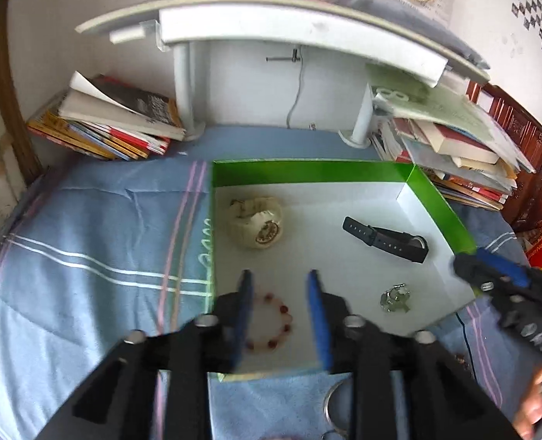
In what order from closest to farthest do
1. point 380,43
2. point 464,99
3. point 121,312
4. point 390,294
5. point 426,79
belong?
point 380,43 < point 426,79 < point 121,312 < point 390,294 < point 464,99

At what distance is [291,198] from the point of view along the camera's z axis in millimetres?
296

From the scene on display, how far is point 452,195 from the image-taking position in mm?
334

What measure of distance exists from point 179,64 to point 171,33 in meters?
0.230

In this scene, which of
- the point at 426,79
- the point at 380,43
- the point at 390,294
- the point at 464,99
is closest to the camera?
the point at 380,43

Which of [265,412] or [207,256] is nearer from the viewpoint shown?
[265,412]

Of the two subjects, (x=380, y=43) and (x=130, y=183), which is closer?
(x=380, y=43)

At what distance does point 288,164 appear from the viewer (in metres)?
0.257

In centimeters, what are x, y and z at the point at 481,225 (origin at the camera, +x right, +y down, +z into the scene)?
(38.2, 1.3, 30.7)

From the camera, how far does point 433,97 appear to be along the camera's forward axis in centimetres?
24.7

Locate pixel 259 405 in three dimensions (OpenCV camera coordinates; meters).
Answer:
(-0.011, 0.155, 0.155)

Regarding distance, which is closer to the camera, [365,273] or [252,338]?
[252,338]

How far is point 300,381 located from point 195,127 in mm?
452

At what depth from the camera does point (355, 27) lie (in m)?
0.127

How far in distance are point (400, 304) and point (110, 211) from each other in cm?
38.2

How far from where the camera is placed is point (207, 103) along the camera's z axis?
1.457 ft

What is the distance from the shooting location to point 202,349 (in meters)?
0.065

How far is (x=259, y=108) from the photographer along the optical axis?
1.520 feet

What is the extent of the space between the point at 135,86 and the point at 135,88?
0.017 m

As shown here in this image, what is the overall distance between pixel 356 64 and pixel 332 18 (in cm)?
34.0

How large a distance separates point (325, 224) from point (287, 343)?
6.07 inches

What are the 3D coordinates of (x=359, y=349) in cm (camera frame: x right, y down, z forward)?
(2.7, 4.1, 6.3)

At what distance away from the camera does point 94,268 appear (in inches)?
8.33
